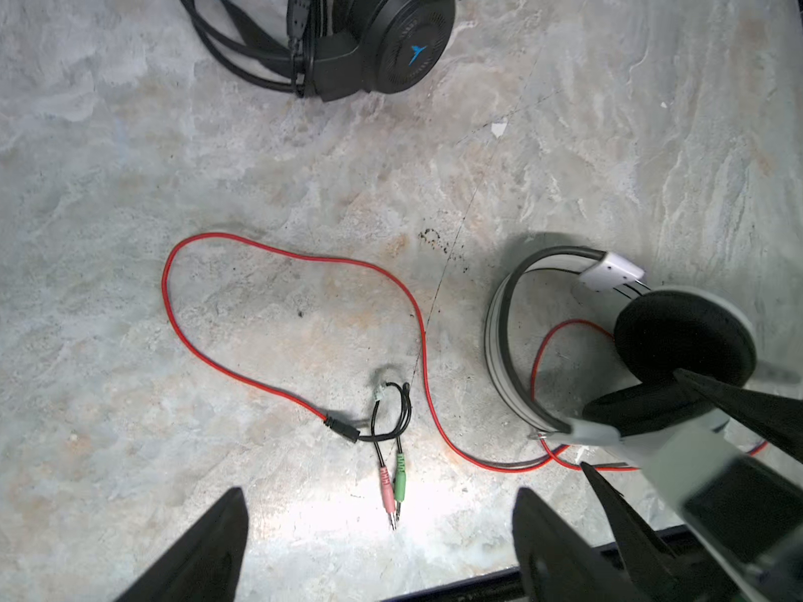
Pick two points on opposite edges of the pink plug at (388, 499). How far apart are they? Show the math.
Actual size ≈ 5.0 cm
Edge pixels: (382, 467), (394, 530)
Size in the image = √((394 − 382)² + (530 − 467)²) = 64 px
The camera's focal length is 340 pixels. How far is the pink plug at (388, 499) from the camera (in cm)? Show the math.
Distance from the camera = focal length × actual size ÷ size in the image = 340 × 5.0 ÷ 64 = 26.6 cm
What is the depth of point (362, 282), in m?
0.297
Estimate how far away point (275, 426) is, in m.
0.267
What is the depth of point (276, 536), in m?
0.259
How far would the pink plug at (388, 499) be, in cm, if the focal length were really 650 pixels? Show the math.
Distance from the camera = focal length × actual size ÷ size in the image = 650 × 5.0 ÷ 64 = 50.8 cm
